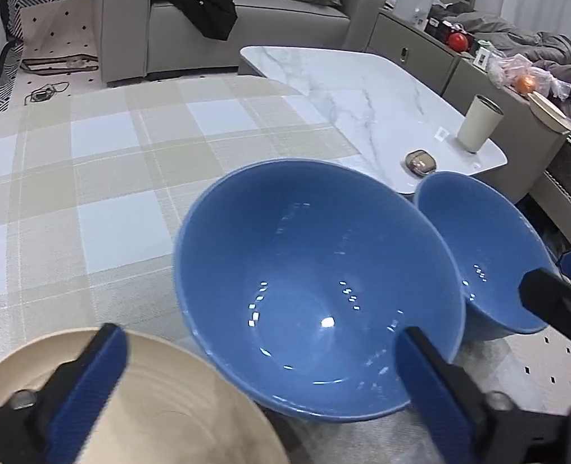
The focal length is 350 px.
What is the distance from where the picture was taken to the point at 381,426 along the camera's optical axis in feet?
0.862

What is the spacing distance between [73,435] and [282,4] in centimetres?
216.1

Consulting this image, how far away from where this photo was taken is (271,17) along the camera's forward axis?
1.655 meters

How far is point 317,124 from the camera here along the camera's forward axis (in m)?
0.574

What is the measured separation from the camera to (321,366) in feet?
0.846

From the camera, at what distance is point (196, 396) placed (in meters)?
0.237

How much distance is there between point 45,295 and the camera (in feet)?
0.840

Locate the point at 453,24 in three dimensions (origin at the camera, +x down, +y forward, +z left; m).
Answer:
(-1.113, 1.455, -0.932)

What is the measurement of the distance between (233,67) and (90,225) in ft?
5.938

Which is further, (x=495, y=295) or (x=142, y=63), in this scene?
(x=142, y=63)

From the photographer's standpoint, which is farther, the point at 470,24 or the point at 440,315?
the point at 470,24

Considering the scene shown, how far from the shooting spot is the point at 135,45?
1423 mm

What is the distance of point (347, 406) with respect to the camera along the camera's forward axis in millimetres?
186

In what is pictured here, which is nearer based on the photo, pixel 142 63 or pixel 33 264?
pixel 33 264

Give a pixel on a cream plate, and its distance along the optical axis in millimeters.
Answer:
(158, 462), 194 millimeters

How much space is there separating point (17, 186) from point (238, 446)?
380mm

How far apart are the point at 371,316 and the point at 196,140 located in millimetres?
334

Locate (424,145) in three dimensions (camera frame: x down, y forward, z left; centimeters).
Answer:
(-24.4, 90.3, -39.8)
